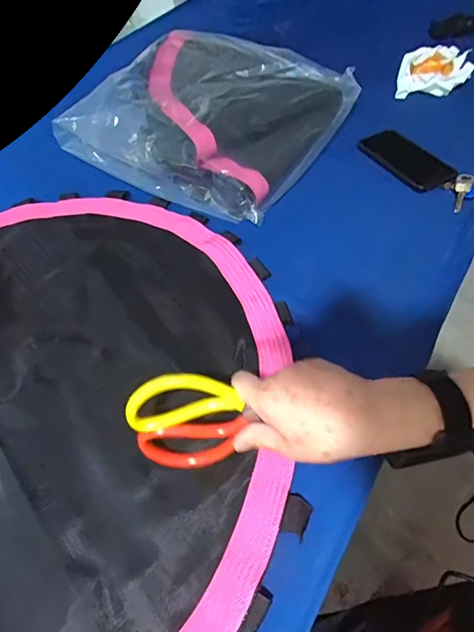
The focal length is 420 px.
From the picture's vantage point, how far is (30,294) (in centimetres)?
58.8

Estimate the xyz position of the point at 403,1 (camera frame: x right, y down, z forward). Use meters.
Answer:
(0.377, -0.714, 0.964)

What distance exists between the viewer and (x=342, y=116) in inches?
29.14

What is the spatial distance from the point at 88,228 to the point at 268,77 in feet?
1.370

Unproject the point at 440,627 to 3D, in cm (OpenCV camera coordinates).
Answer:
(18.1, 27.7, 37.7)

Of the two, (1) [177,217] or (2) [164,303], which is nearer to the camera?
(2) [164,303]

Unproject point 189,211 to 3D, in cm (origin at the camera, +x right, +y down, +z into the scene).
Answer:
(-7.6, -16.6, 67.5)

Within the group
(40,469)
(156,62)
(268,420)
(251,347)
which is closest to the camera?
(268,420)

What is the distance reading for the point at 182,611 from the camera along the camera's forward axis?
0.354 metres

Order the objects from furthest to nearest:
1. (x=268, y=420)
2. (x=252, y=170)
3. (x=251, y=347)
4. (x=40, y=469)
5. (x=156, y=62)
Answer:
(x=156, y=62) > (x=252, y=170) > (x=251, y=347) > (x=40, y=469) > (x=268, y=420)

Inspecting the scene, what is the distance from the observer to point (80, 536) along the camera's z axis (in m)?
0.395

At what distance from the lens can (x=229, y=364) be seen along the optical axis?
0.488 m

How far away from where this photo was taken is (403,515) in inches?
40.59

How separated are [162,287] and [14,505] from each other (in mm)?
293

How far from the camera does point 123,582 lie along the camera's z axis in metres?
0.372

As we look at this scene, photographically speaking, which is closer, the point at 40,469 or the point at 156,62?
the point at 40,469

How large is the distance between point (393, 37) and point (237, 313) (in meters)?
0.908

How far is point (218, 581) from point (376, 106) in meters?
0.875

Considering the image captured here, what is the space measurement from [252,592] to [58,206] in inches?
24.02

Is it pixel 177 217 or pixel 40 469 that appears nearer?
pixel 40 469

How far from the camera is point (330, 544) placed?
374 mm

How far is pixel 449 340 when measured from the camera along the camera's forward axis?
49.07 inches

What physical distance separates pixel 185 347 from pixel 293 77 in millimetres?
547
